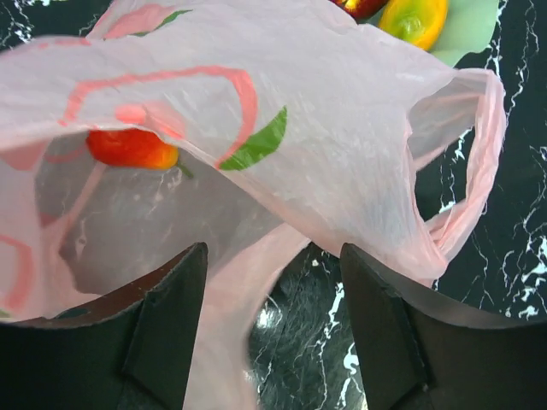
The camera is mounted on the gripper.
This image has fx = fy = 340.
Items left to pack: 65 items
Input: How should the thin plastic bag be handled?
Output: Gently, so it doesn't tear.
Input: Camera distance of the small red-orange fruit located at (132, 147)? No need to be exact.
Output: 31 cm.
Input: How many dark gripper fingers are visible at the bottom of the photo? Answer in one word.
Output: Two
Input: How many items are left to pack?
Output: There are 65 items left to pack.
Input: How far apart, point to point, are the small red-orange fruit located at (132, 147) and the point at (233, 186)? No need to be exact.
Output: 10 cm.
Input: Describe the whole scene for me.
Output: A thin, whitish plastic bag with pink and green printing lies open on a dark surface with white, marble-like veins. A red-orange item with a green stem is inside it, and more red and yellow-orange produce sits on something pale green at the top. Two dark gripper fingers reach in from the bottom.
Input: the depth at the point at (448, 166)? No need to be exact.
Output: 37 cm.
Input: I need the actual distance from the point at (497, 300) to the point at (156, 257), not the on-screen one. No need to be exact.
Output: 35 cm.
